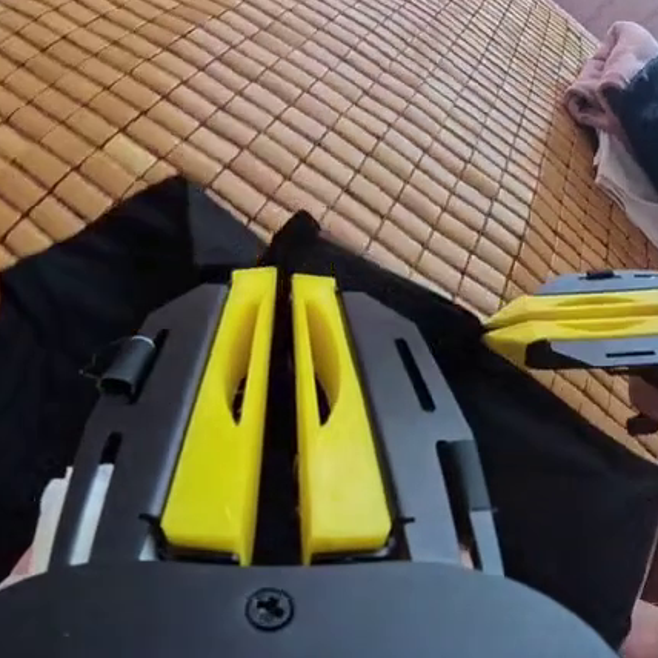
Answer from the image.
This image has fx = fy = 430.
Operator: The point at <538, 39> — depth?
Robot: 54.7cm.
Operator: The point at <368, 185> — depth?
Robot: 32.4cm.
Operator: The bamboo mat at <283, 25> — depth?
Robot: 34.9cm.
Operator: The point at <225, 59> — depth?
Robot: 31.1cm.
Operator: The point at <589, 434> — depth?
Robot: 33.1cm.
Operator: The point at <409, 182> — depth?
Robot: 34.2cm.
